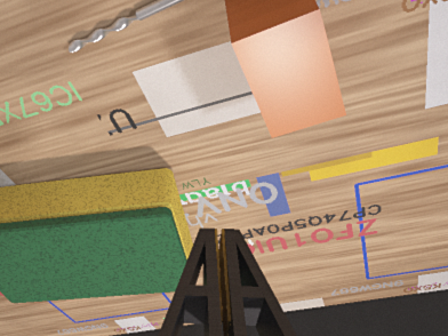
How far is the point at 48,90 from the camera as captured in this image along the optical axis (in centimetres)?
17.3

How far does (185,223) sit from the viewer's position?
0.792 ft

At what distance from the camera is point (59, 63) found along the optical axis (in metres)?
0.164

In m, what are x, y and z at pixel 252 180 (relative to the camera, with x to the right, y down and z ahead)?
(0.014, 0.007, 0.227)

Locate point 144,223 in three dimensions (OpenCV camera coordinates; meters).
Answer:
(-0.038, 0.026, 0.196)

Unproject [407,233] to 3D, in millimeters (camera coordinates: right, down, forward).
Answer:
(109, 39, 271)

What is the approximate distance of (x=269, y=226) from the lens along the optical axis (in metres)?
0.258

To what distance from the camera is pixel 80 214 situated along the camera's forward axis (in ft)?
0.653

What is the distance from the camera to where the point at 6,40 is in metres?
0.154

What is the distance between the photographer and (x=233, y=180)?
22.5 cm

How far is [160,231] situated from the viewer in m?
0.201

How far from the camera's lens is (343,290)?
323 mm
